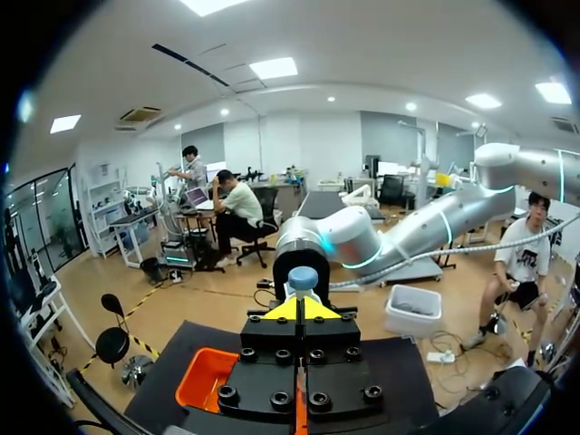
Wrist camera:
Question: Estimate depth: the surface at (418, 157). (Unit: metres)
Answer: Approx. 4.35 meters.

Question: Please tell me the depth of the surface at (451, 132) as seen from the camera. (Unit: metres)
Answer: Approx. 3.82 meters.

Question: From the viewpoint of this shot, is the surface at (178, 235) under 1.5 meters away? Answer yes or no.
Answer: No.

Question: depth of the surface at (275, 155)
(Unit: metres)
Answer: Approx. 4.54 meters.

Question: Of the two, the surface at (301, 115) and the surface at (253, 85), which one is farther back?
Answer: The surface at (301, 115).

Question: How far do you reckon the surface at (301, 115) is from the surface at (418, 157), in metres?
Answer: Approx. 3.37 meters.

